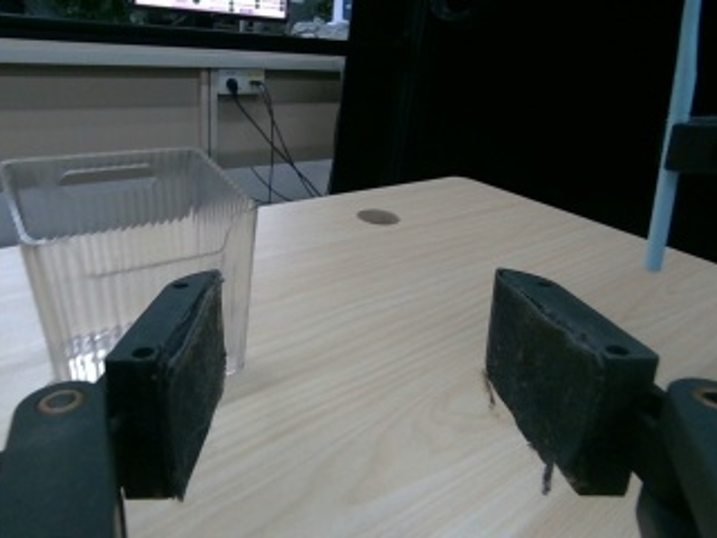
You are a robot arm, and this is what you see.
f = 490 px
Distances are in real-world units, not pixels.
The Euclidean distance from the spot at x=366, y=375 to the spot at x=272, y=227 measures 239 mm.
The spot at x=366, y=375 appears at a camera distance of 304 mm.
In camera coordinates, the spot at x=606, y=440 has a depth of 72 mm.
